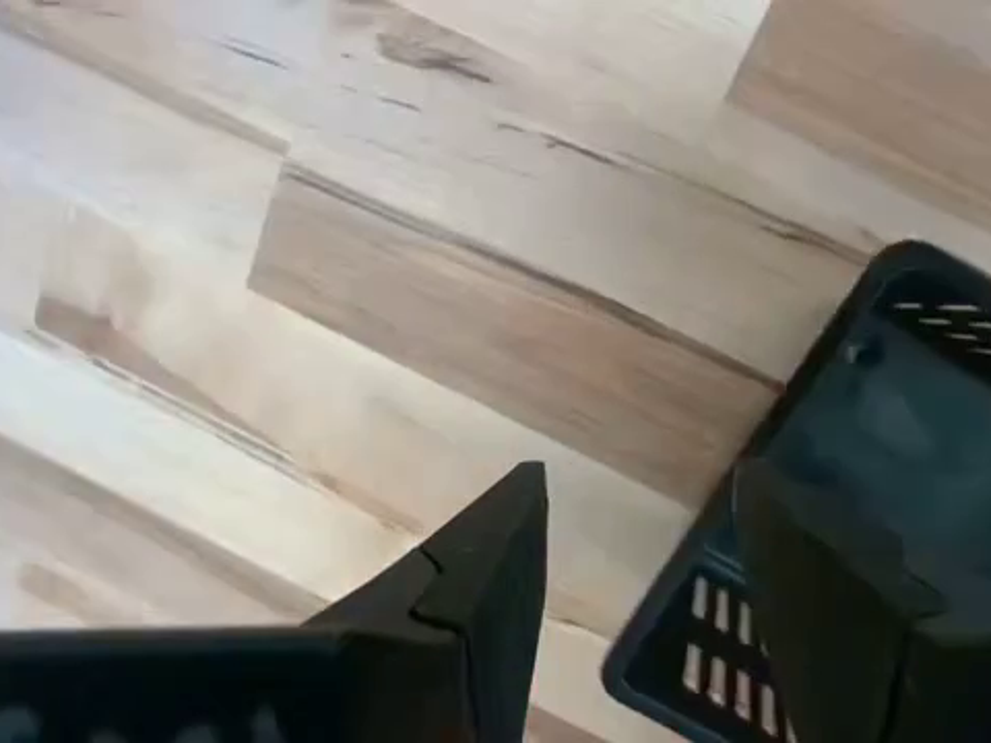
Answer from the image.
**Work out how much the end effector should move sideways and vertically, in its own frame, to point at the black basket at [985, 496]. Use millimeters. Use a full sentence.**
The alignment correction needed for the black basket at [985, 496] in the gripper's own frame is 94 millimeters right and 35 millimeters down.

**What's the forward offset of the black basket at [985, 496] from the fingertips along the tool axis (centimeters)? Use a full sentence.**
Projected onto the approach axis, the distance from the fingertips to the black basket at [985, 496] comes to 6 centimeters.

